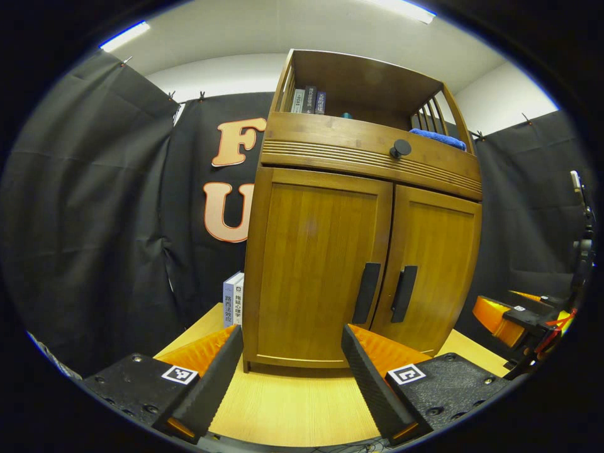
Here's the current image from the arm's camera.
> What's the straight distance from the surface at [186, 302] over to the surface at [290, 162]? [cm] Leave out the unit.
104
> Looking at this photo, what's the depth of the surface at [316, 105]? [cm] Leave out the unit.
57
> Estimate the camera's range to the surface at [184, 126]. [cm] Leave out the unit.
93
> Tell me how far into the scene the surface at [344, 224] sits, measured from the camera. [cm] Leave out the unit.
39
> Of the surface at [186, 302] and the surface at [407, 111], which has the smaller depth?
surface at [407, 111]
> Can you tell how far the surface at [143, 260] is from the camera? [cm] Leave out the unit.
76
